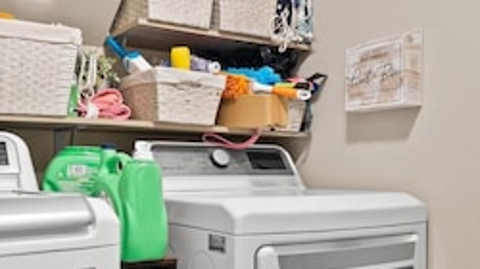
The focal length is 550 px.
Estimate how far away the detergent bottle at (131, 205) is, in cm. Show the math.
Endpoints: (124, 153), (138, 263)
Real span ≈ 28.6 cm
Span in pixels = sqrt((138 - 124)^2 + (263 - 153)^2) = 111 px
Distance = focal length * real span / span in pixels = 550 * 28.6 / 111 = 141.7 cm
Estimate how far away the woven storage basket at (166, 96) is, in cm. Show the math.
Endpoints: (120, 89), (221, 97)
Real span ≈ 35.3 cm
Span in pixels = sqrt((221 - 120)^2 + (97 - 89)^2) = 101 px
Distance = focal length * real span / span in pixels = 550 * 35.3 / 101 = 192.2 cm
